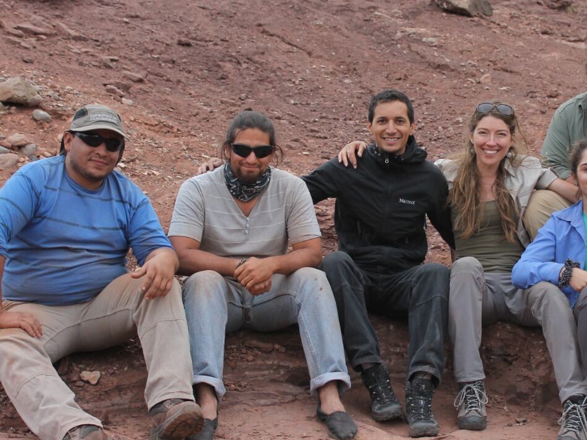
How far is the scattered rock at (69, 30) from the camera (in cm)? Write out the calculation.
Edges: (54, 22), (87, 40)
Real size ~ 42.3 cm
Size in the image = sqrt((87 - 54)**2 + (40 - 22)**2) = 38 px
Focal length ~ 830 px
Distance = focal length * real size / size in the image = 830 * 42.3 / 38 = 923.9 cm
